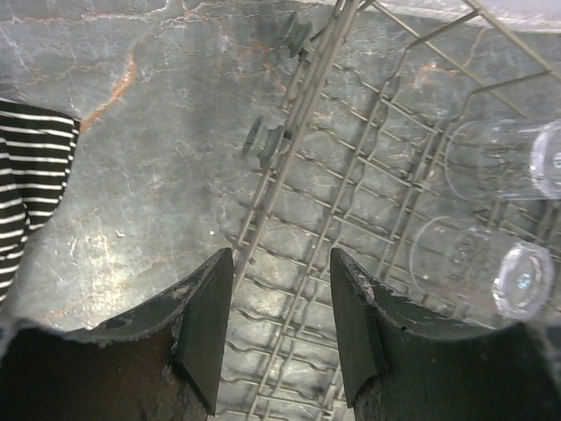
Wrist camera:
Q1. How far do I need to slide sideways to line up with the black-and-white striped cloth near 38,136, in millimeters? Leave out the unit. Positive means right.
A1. -166

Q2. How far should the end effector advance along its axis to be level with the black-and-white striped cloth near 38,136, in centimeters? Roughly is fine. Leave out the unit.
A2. 11

